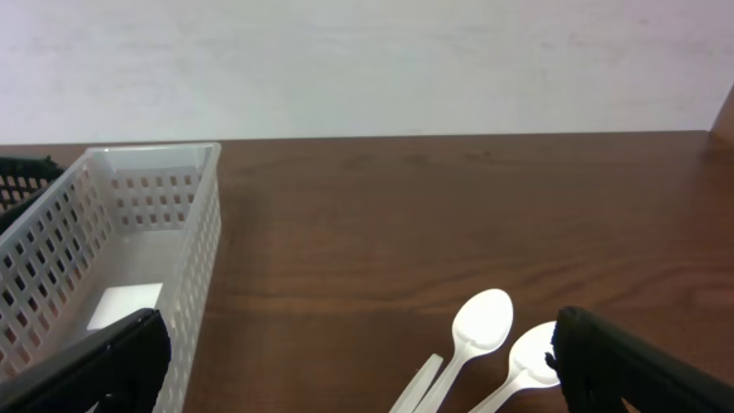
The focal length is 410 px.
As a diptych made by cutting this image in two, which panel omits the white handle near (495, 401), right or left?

left

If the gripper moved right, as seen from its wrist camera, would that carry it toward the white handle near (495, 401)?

yes

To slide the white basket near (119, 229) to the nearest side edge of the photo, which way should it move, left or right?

left

